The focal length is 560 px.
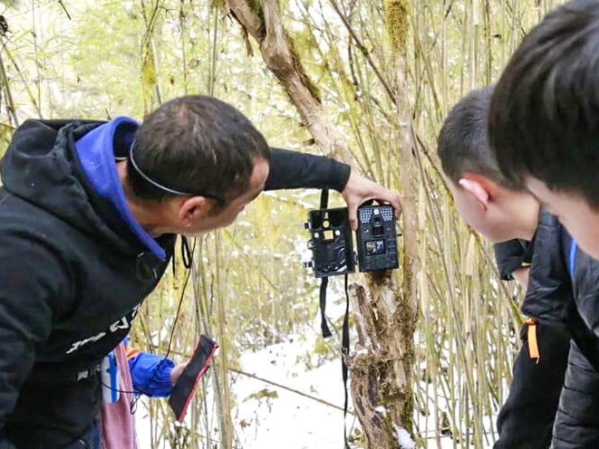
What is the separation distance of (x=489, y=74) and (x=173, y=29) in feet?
2.58

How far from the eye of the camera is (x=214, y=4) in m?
1.03

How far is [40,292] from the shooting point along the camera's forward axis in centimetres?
57

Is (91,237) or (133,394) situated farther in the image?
(133,394)

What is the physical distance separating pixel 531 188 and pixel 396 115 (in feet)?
1.81

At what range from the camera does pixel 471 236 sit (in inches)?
40.9

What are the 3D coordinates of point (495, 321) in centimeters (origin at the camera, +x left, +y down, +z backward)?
(-49, 24, -140)

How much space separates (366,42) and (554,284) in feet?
2.83

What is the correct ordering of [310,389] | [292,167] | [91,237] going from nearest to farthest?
[91,237] → [292,167] → [310,389]

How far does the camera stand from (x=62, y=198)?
62 centimetres

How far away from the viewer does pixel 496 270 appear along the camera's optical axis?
1.16 meters

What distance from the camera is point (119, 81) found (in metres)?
1.67

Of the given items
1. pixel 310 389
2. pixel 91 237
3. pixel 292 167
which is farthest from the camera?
pixel 310 389

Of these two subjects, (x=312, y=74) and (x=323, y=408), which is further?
(x=323, y=408)

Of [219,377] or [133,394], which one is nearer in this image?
[133,394]

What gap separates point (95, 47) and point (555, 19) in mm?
1648

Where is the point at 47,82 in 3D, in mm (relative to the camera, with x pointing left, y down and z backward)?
(608, -342, -1338)

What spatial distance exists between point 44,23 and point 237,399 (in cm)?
168

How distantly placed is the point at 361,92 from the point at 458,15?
0.36 meters

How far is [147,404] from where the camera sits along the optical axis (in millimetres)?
1740

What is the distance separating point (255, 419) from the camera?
93.0 inches

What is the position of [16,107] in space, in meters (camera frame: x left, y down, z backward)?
(0.67, -0.28, -1.31)

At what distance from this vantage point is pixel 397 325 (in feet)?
2.91
